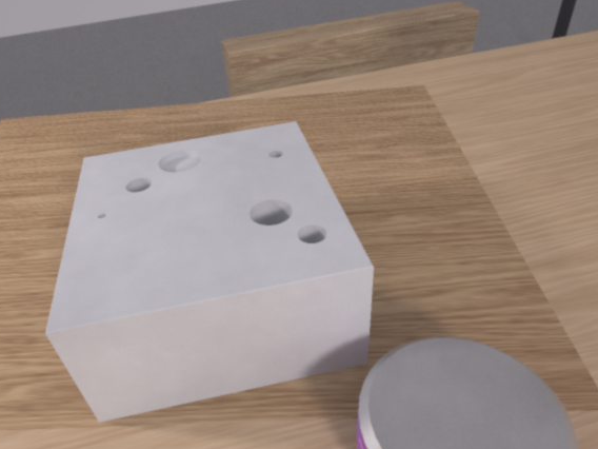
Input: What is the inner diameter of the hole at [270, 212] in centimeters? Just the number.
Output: 2
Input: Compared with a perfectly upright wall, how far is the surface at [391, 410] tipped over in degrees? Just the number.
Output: 90
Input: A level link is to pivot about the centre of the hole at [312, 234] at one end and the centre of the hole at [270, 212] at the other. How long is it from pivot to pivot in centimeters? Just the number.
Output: 3
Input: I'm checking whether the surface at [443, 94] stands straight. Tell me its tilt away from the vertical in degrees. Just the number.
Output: 90
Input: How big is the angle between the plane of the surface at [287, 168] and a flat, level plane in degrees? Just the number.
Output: 0
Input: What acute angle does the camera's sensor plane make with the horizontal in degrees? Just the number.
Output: 52
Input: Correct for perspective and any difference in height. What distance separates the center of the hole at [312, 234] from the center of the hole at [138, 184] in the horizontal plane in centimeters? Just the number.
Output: 11
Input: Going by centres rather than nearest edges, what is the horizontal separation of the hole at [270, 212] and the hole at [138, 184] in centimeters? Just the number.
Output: 9
